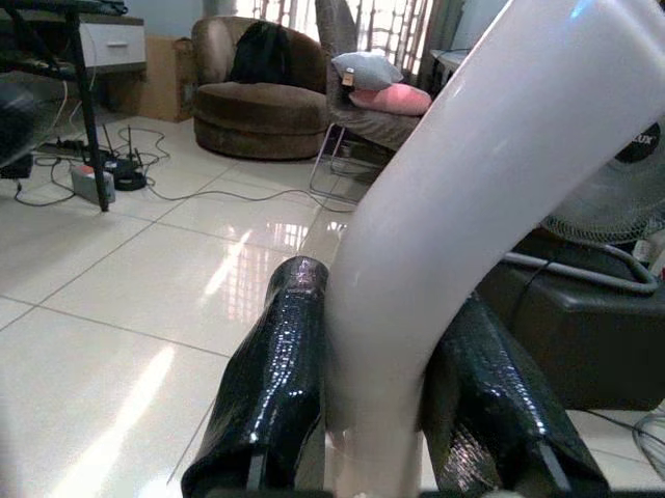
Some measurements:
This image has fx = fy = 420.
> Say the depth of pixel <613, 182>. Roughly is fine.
Approx. 82 cm
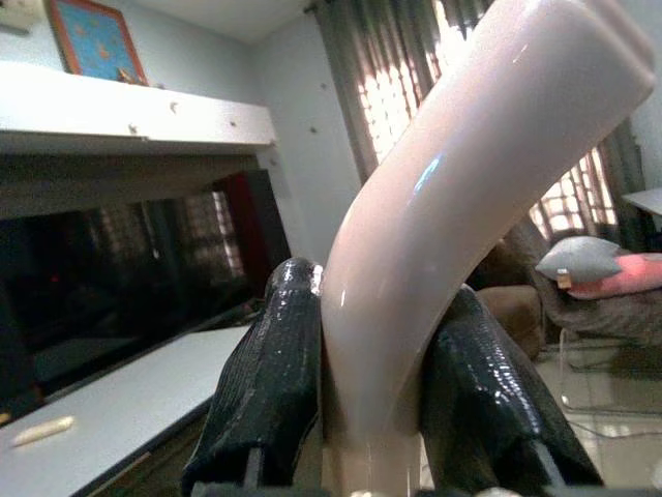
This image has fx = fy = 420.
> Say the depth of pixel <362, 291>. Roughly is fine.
Approx. 7 cm
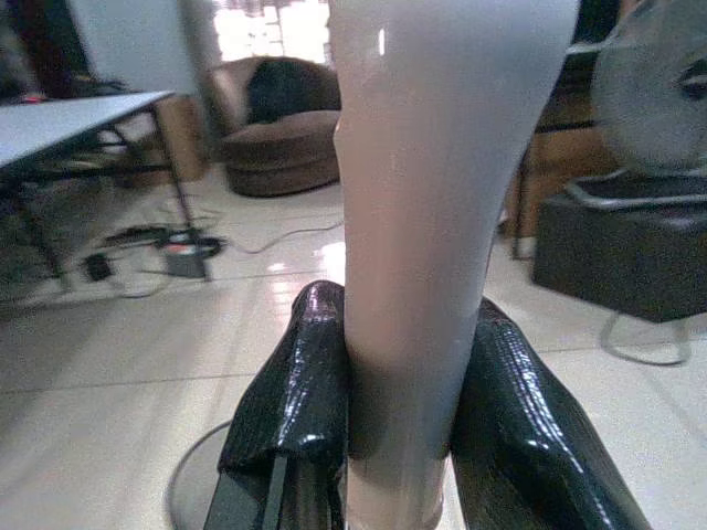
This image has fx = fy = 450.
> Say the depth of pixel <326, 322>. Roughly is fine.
Approx. 7 cm
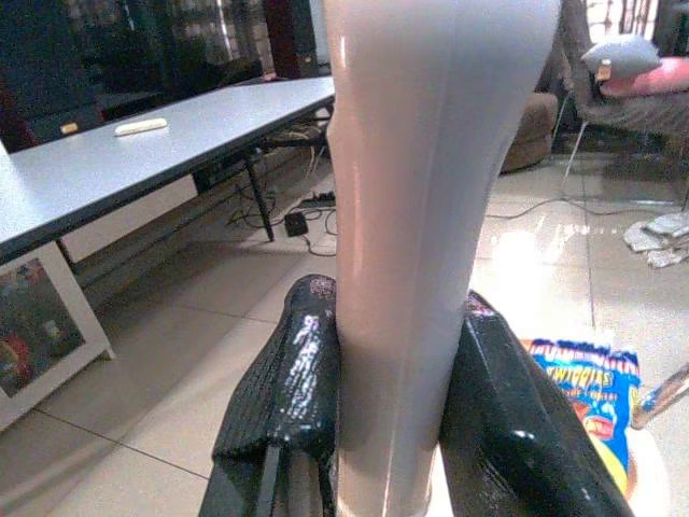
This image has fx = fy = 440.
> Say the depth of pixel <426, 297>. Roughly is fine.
Approx. 6 cm
